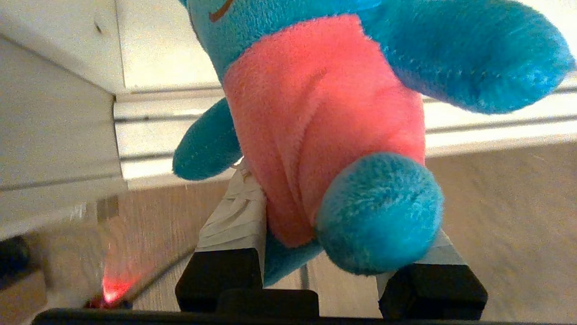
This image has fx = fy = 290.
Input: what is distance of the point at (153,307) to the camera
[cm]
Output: 37.8
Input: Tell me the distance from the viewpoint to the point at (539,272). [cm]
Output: 49.9
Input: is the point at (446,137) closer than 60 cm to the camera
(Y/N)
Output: Y
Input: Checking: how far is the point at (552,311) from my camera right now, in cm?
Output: 50.4
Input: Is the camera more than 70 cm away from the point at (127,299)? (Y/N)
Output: N
